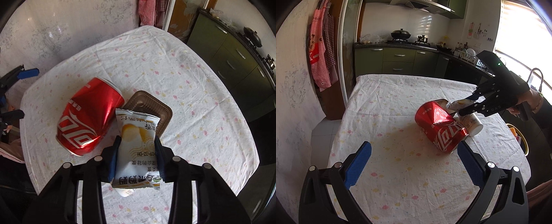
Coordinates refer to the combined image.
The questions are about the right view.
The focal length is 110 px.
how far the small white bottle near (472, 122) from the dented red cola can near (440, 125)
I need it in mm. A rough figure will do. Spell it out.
One hundred seven millimetres
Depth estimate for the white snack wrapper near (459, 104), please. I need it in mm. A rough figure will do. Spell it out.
Two hundred thirty-three millimetres
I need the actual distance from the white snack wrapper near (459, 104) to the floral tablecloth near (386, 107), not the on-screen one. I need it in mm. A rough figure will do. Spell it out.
One hundred eighty-nine millimetres
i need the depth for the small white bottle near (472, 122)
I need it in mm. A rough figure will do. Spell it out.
Two hundred twenty-nine millimetres
